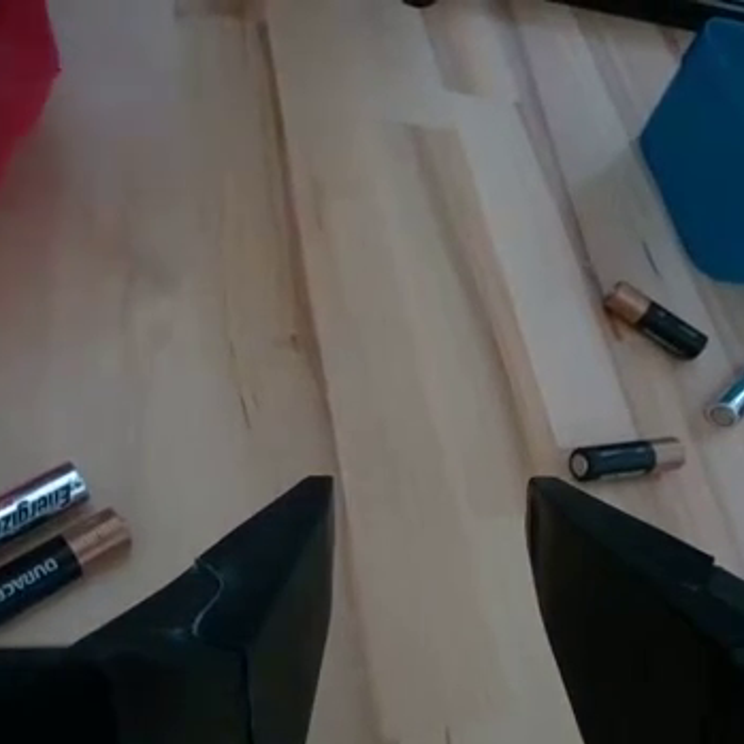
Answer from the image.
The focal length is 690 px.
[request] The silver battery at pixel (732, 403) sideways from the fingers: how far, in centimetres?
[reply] 15.4 centimetres to the right.
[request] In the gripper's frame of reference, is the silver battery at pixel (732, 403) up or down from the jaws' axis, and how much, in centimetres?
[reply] 5.8 centimetres down.
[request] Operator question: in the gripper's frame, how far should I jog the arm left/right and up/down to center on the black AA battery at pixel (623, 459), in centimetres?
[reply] 9.2 centimetres to the right, 6.6 centimetres down.
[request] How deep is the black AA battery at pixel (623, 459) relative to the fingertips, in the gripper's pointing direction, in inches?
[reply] About 5.9 inches.
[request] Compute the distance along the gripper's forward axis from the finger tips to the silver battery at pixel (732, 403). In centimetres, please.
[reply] About 18.9 centimetres.
